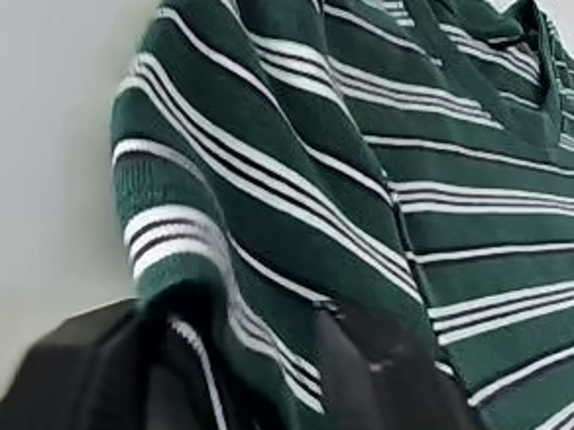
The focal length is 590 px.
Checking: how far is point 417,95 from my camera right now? 225 mm
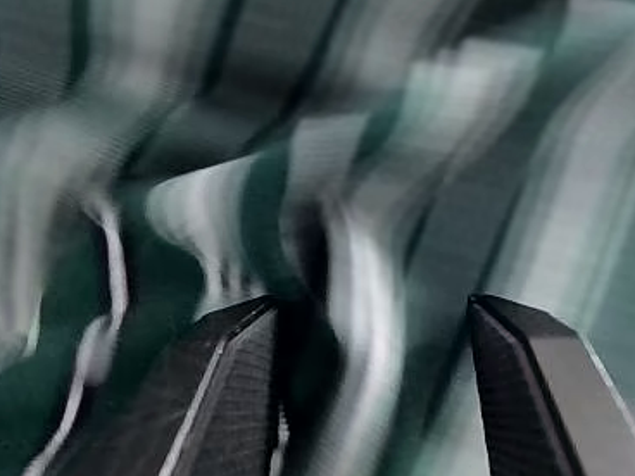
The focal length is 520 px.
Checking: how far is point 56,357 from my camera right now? 93 mm
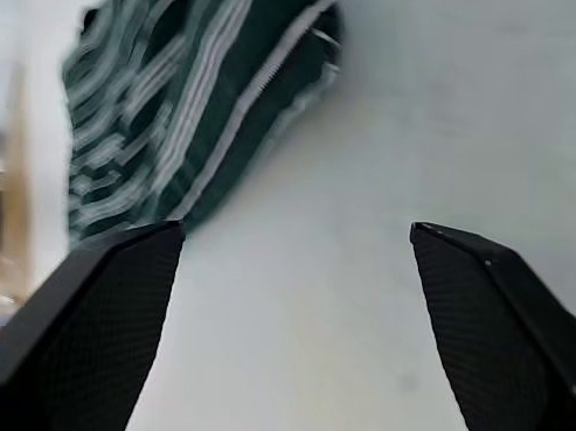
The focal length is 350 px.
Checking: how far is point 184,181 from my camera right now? 190 mm
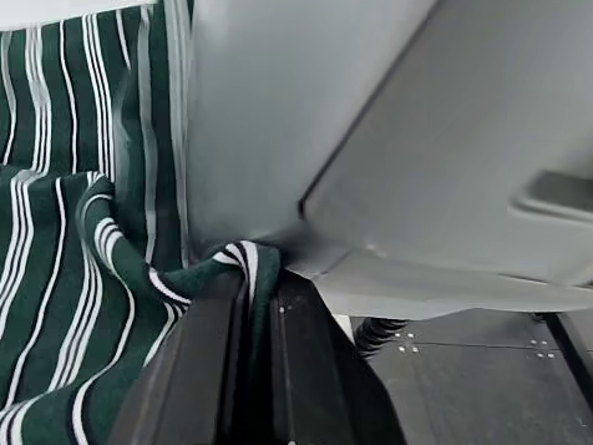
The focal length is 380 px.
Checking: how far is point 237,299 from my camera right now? 70 mm
